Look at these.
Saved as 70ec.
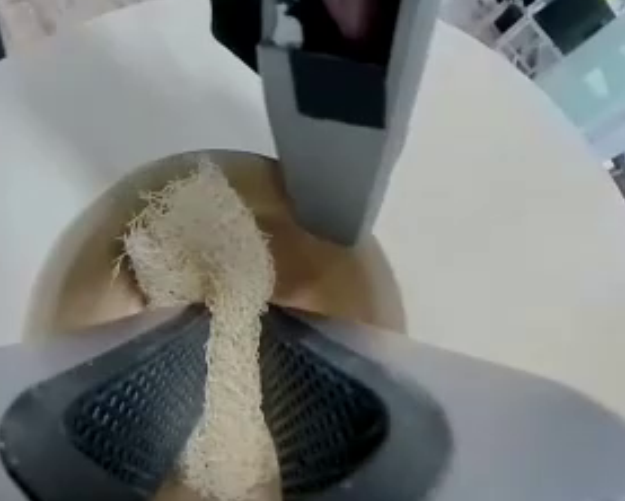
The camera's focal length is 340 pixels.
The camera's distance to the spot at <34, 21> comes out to 0.687 m.
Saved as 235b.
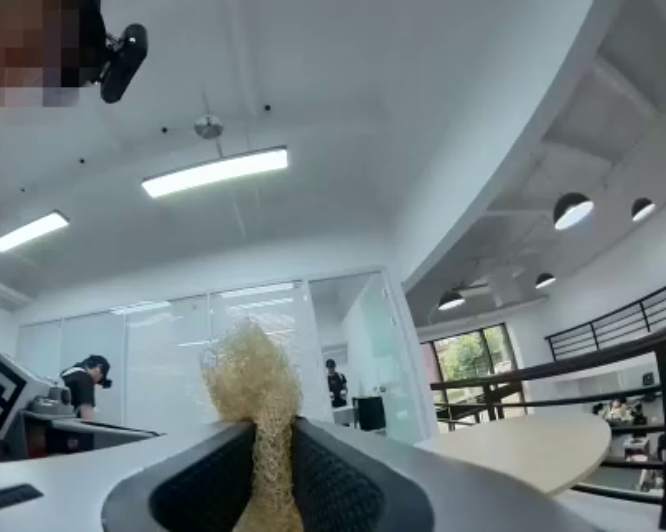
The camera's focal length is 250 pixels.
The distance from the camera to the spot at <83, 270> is 2.290 m.
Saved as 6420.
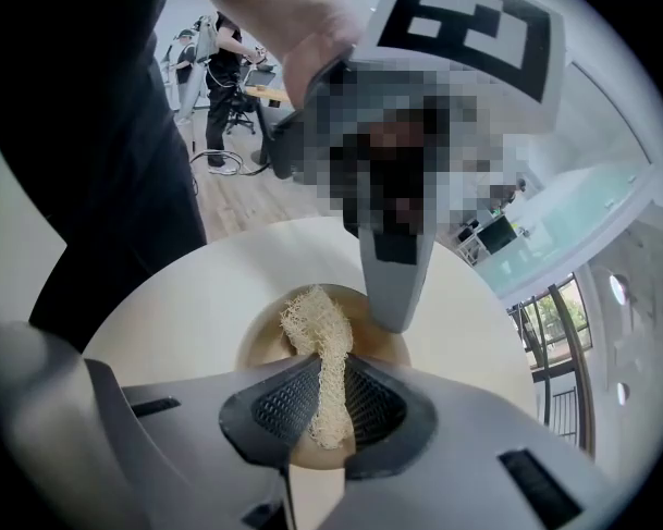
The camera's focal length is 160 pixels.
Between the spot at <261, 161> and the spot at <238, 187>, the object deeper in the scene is the spot at <261, 161>.
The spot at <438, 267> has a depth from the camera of 0.294 m.
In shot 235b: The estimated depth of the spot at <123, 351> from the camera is 1.983 m.
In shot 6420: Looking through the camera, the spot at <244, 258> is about 0.163 m away.
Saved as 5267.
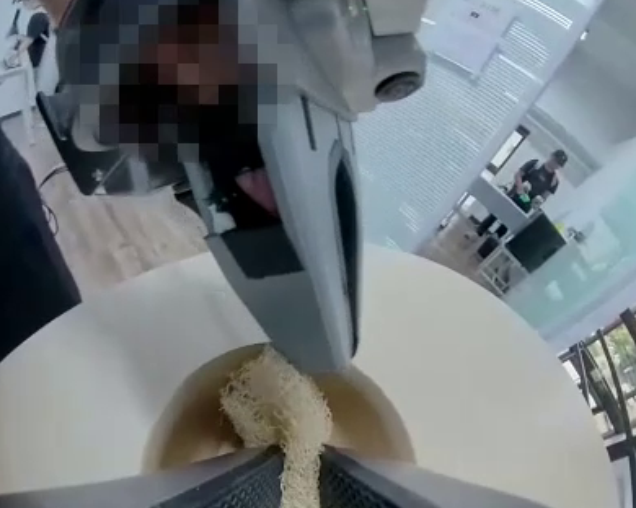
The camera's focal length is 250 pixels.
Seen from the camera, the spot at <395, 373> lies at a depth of 0.183 m.
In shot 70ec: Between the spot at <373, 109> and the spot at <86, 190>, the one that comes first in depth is the spot at <373, 109>.
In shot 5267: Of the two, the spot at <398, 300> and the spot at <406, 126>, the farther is the spot at <406, 126>.
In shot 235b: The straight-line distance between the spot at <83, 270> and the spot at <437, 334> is 7.001 m.
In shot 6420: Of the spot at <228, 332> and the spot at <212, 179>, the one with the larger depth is the spot at <212, 179>.
